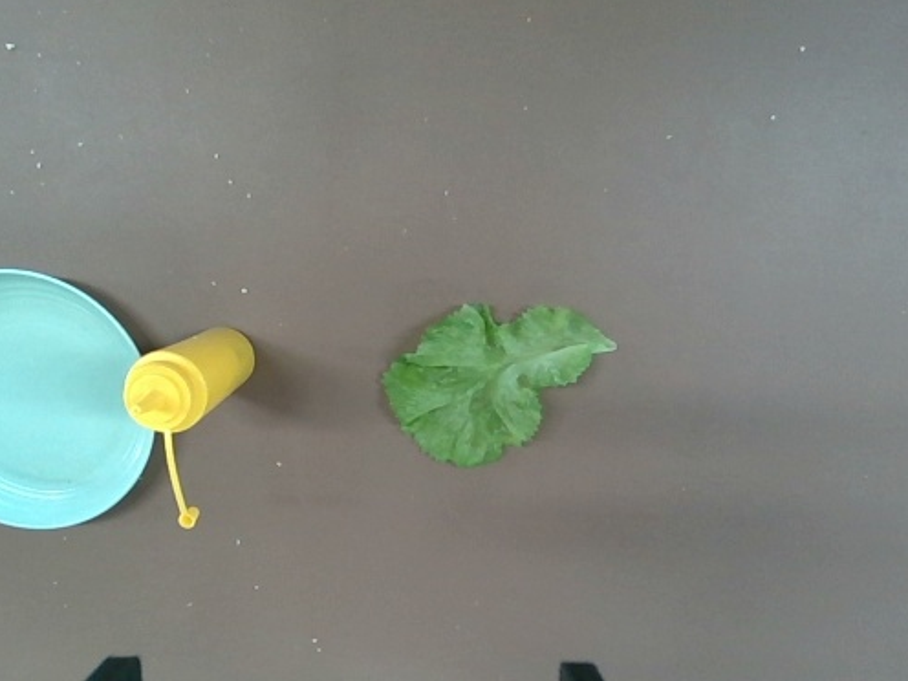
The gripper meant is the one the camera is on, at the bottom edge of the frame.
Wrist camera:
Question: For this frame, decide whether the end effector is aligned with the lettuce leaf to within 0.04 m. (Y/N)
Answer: N

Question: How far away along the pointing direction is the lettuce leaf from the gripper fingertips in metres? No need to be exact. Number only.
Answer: 0.38

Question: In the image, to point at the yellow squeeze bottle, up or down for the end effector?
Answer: up

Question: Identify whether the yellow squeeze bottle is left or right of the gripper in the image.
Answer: left

